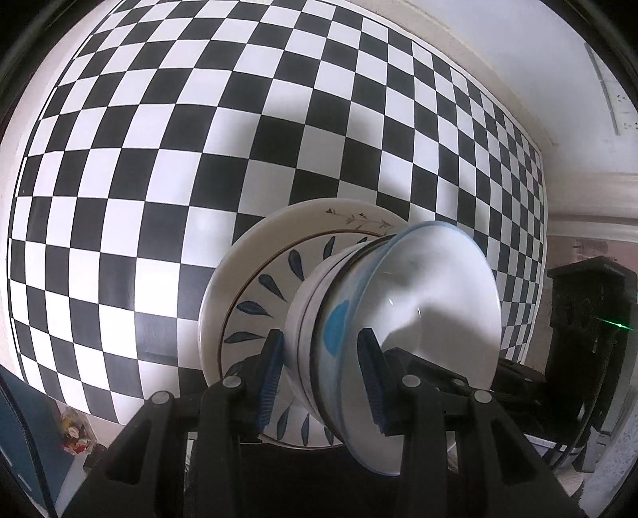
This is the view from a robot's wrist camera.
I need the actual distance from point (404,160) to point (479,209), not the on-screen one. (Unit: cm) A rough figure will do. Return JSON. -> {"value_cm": 15}
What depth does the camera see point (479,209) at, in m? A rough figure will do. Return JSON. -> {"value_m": 0.30}
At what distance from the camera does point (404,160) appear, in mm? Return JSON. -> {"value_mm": 241}
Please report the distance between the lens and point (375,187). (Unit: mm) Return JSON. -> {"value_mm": 233}
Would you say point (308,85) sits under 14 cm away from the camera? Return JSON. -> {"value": false}
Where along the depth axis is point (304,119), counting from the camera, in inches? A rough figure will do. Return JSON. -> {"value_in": 8}
